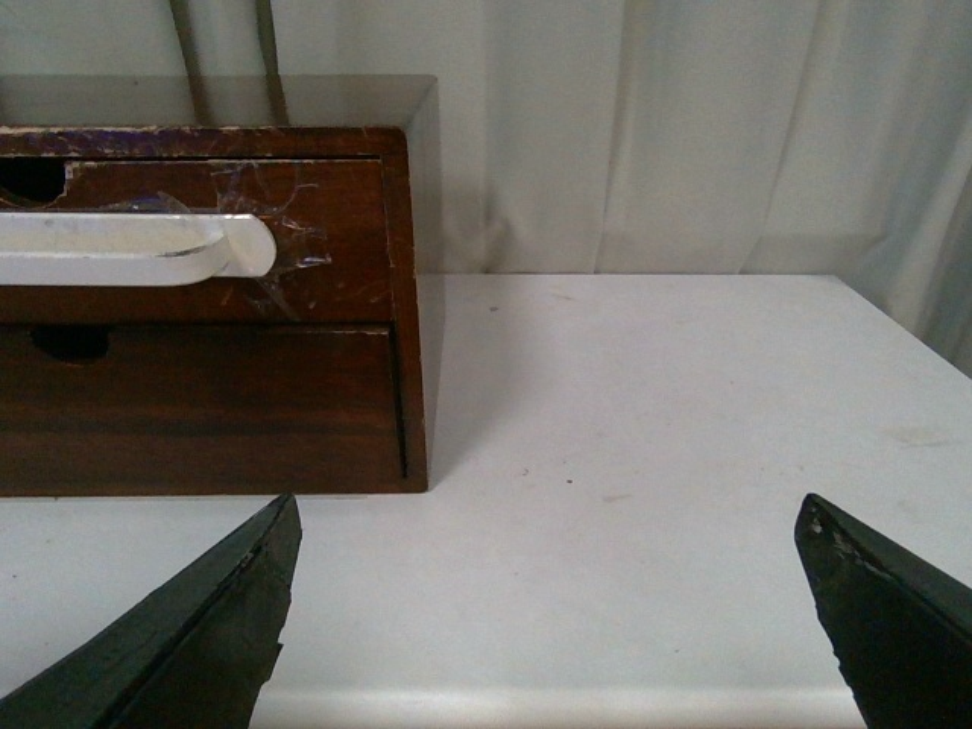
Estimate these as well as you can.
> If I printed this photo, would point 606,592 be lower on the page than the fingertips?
Yes.
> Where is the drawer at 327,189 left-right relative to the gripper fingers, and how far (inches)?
It's 3.2 in left.
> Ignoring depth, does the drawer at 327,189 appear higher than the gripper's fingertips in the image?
Yes.
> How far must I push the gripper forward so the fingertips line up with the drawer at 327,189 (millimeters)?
200 mm from the fingertips.
